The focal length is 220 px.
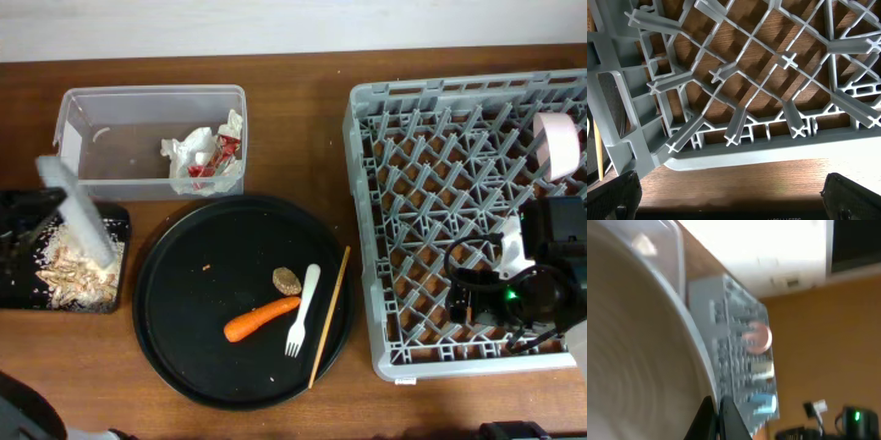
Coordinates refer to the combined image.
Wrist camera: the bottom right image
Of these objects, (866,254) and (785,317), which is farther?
(785,317)

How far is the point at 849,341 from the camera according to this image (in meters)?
1.065

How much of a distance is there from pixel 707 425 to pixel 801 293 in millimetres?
1168

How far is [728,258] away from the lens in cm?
77.3

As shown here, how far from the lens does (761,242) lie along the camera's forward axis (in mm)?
705

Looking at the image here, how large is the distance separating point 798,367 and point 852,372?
232mm

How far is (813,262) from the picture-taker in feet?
2.835

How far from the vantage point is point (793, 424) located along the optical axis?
1.073m

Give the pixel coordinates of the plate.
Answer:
[589,335]

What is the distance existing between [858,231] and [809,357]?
58.1 cm

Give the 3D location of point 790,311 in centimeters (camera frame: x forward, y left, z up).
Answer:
(116.6, -28.9, 9.9)

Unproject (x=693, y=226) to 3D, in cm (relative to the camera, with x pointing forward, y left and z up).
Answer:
(59.9, 11.2, 28.3)

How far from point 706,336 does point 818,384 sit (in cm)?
72.6

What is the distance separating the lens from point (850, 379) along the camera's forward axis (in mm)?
1042

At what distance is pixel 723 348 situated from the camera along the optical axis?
558 mm

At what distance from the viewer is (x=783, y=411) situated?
1.096 metres

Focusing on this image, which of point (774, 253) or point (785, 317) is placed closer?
point (774, 253)

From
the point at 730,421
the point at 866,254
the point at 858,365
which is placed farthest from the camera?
the point at 858,365
